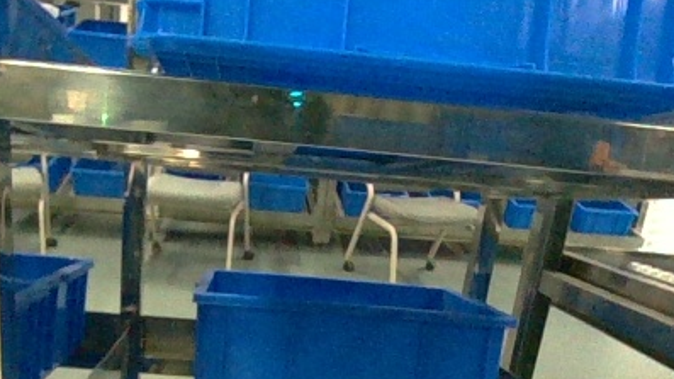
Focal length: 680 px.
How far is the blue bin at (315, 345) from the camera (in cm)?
100.1
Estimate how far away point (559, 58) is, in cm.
45.8
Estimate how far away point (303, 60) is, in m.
0.448
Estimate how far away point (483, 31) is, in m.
0.451
